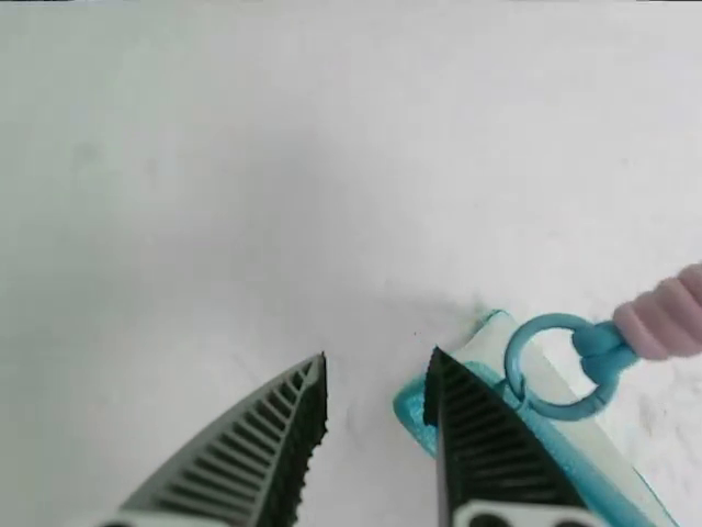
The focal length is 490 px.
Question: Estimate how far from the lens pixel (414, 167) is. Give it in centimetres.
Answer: 34 centimetres

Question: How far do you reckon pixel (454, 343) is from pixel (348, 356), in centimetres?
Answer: 7 centimetres

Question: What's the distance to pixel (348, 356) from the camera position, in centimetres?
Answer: 31 centimetres

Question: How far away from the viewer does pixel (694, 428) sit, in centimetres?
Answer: 29 centimetres

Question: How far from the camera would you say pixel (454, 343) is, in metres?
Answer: 0.31 metres

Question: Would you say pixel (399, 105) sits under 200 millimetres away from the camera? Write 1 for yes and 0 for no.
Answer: 0

